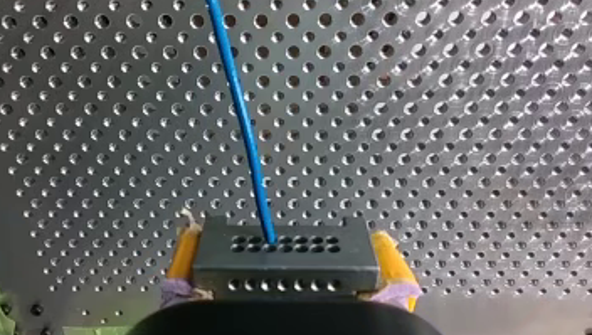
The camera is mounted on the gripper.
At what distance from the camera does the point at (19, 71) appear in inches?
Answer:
12.8
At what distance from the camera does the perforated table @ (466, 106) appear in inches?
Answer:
13.4
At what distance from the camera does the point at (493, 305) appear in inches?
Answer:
17.0
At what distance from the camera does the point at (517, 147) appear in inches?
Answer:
13.9
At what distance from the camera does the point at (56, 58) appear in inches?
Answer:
12.6
